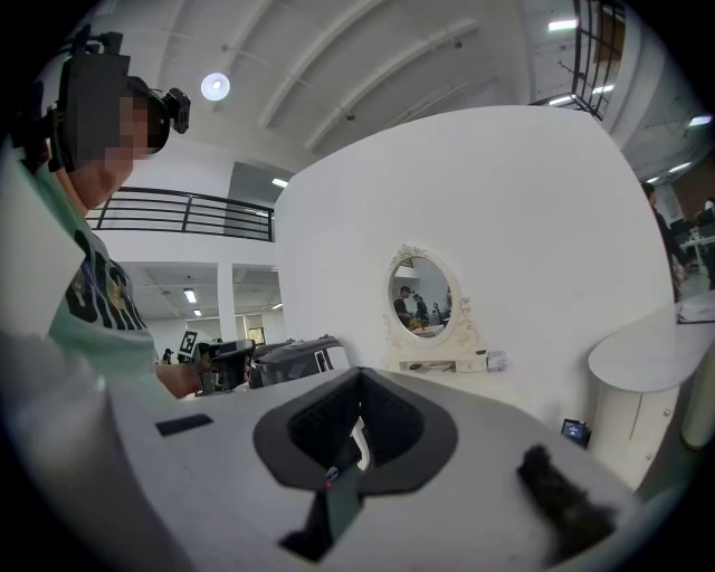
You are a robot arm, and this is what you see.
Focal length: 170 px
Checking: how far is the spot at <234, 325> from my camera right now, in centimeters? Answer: 209.4 cm
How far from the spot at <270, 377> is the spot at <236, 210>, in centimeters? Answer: 317.5 cm
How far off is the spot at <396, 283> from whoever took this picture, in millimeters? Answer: 1259 mm
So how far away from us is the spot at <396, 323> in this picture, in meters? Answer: 1.229 m
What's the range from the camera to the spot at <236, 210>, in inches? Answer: 103.9 in
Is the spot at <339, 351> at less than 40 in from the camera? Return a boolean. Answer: false
